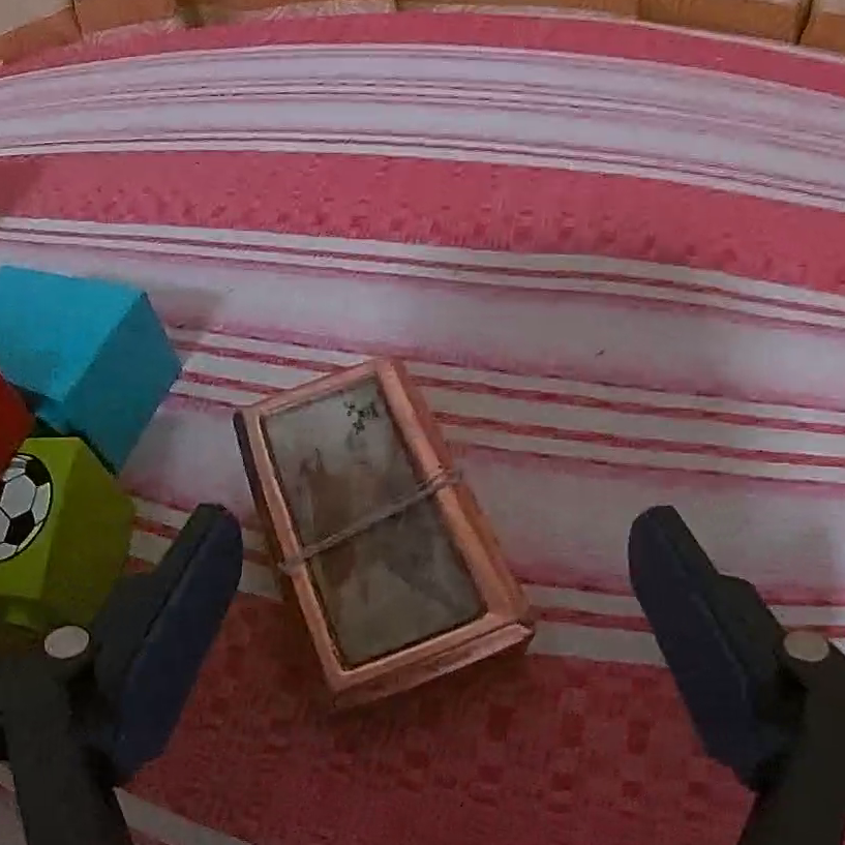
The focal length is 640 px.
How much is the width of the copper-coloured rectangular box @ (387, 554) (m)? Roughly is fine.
0.04 m

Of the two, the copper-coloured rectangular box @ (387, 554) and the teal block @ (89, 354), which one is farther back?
the teal block

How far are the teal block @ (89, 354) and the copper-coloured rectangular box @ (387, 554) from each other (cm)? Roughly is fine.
8 cm

